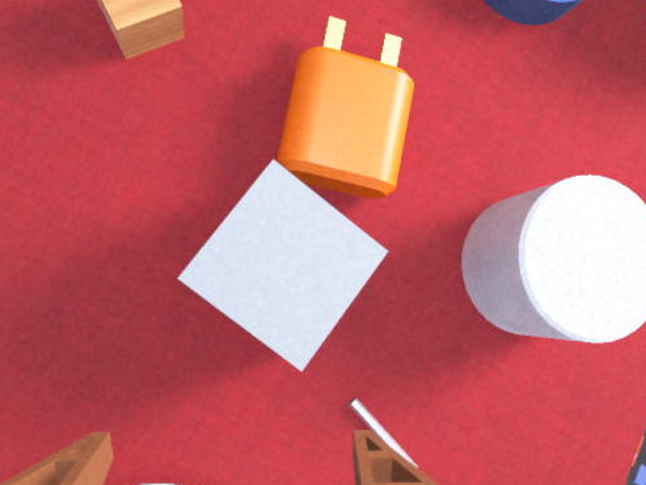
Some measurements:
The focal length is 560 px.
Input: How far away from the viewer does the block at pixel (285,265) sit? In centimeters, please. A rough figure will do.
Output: About 16 cm.
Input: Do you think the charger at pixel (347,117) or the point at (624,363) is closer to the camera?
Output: The charger at pixel (347,117).
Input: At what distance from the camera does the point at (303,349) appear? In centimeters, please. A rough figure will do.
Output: About 16 cm.
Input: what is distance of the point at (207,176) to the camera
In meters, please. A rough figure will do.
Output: About 0.20 m.
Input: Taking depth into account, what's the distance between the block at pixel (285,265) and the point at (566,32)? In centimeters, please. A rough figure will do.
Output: About 17 cm.
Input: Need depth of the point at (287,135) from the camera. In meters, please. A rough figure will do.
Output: About 0.19 m.
